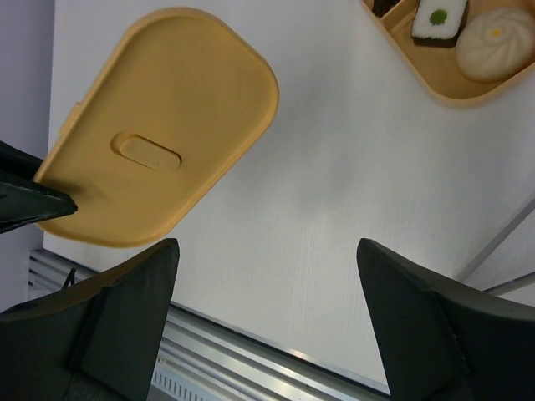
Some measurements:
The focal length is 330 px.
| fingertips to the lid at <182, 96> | 10.0 cm |
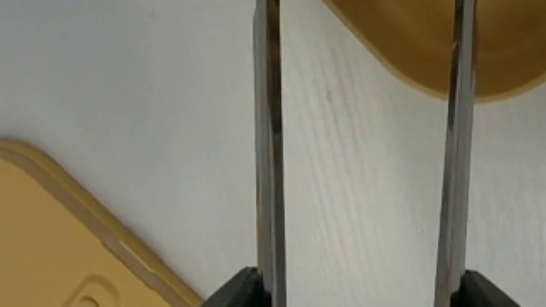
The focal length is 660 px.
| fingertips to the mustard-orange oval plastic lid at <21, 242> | 23.9 cm |
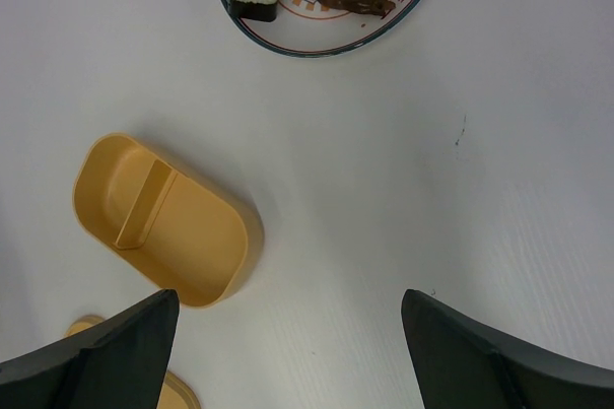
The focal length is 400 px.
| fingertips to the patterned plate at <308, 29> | 28.0 cm |
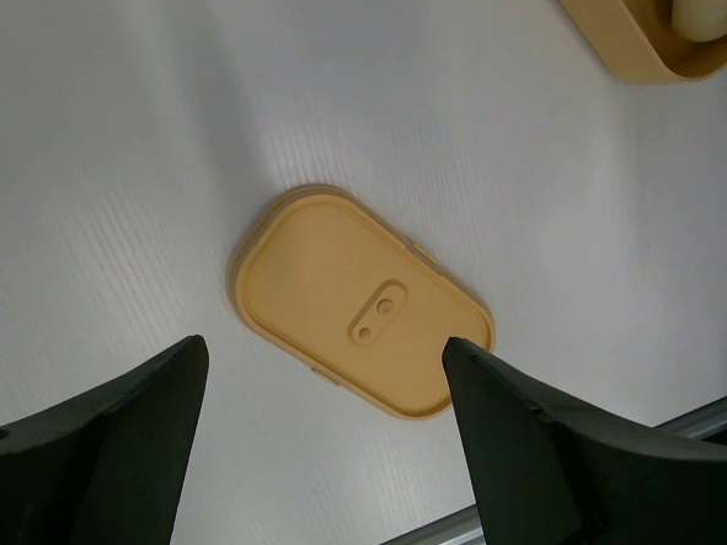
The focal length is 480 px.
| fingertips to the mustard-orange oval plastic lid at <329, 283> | 14.5 cm |
